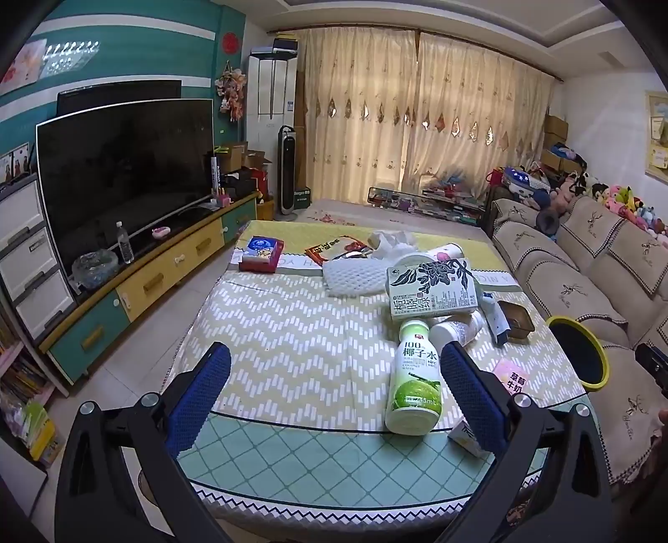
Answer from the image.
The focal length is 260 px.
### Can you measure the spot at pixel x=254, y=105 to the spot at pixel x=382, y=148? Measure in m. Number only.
1.49

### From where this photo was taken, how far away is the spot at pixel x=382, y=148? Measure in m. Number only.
2.64

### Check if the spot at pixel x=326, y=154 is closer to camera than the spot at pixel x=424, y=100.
No.

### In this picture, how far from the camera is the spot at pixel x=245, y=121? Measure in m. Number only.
2.14

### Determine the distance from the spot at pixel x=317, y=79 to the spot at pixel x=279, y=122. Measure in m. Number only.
0.75

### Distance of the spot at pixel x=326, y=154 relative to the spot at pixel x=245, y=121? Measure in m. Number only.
1.01

